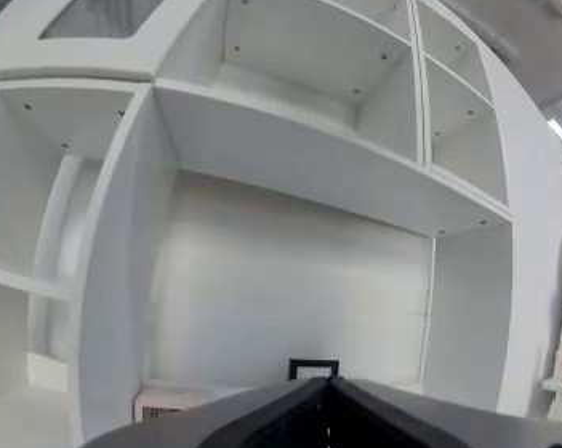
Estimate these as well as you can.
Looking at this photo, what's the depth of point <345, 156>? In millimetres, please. 351mm
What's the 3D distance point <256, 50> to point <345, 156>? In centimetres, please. 38.9cm
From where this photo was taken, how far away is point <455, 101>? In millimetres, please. 500mm
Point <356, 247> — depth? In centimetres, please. 59.4cm
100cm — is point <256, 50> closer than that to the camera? yes
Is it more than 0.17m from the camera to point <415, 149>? yes
